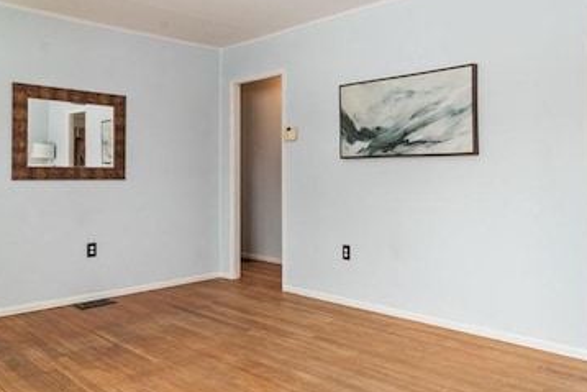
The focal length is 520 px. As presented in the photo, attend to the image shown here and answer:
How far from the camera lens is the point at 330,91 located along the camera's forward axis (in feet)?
14.8

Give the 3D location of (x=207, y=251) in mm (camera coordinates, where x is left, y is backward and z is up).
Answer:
(900, -5498, -587)

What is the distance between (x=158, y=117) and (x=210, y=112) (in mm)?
617

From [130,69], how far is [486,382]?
397 cm

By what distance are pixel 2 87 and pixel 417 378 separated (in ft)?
12.1

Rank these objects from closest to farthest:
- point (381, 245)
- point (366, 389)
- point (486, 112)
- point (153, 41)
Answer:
point (366, 389)
point (486, 112)
point (381, 245)
point (153, 41)

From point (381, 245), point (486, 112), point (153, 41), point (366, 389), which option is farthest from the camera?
point (153, 41)

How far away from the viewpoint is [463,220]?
11.7 feet

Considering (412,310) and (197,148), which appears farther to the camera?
(197,148)

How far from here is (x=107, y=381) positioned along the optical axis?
278cm

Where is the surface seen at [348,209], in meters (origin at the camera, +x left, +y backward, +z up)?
(-0.47, -4.37, -0.11)

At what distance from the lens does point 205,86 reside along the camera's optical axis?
5.47 meters

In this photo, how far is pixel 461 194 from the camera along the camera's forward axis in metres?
3.59

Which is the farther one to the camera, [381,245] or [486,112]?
[381,245]

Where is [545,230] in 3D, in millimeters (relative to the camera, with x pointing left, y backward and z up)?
(-1556, -3167, -212)

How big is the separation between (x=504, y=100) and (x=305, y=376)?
213 cm

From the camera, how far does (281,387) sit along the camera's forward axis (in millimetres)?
2671

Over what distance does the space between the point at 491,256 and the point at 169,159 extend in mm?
3173

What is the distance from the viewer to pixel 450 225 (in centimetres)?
365

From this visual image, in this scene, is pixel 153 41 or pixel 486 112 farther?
pixel 153 41

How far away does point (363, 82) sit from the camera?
4.20 meters

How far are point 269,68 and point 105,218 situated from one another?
2.07m

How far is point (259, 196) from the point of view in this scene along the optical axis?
23.0 ft
